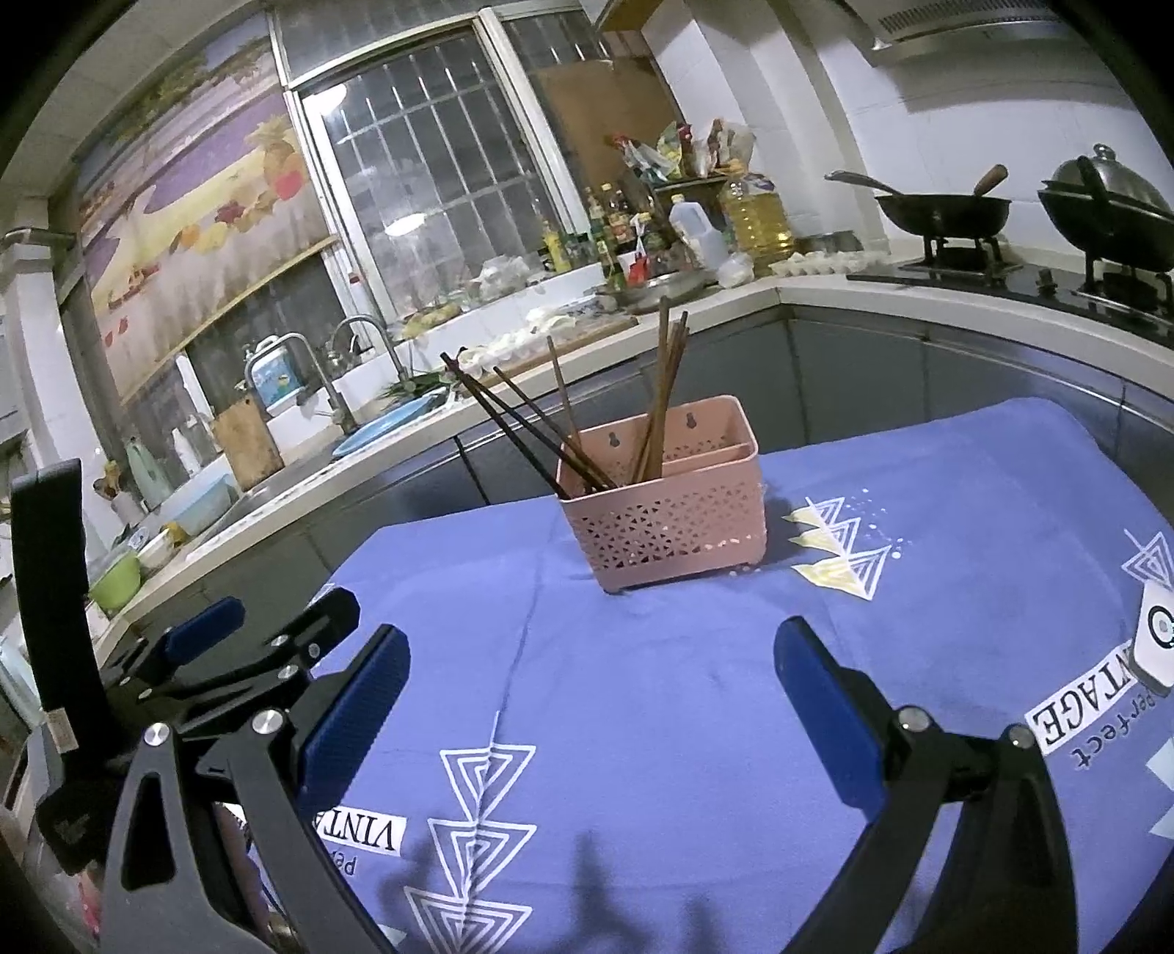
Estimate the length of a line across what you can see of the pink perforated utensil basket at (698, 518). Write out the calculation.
Real size ≈ 15.7 cm
Edge pixels: (566, 514), (761, 475)
Size in pixels = √((761 - 566)² + (514 - 475)²) = 199 px
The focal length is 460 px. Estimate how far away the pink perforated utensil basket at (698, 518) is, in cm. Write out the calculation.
Distance from the camera = focal length × real size / size in pixels = 460 × 15.7 / 199 = 36.3 cm
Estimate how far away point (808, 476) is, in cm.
45.4
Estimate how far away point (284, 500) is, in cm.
77.7
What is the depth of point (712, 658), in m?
0.306
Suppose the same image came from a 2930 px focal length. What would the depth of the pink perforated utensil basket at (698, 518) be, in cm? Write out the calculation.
Distance from the camera = focal length × real size / size in pixels = 2930 × 15.7 / 199 = 231.2 cm
